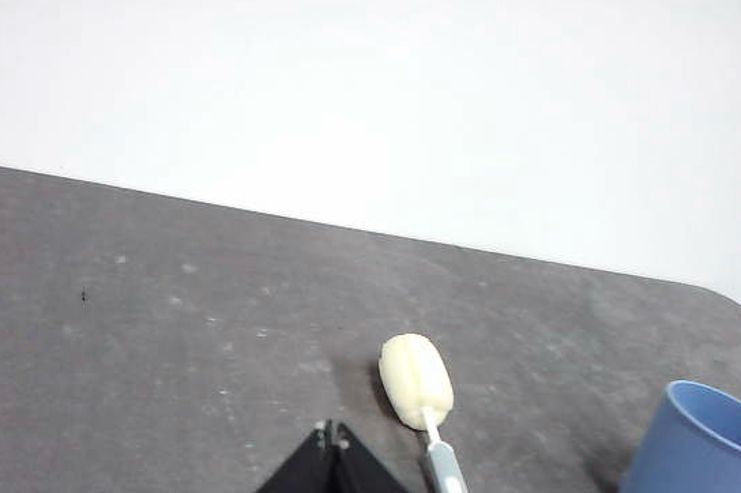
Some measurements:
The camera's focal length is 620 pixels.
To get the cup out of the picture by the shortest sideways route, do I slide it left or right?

right

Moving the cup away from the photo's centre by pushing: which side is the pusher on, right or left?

left

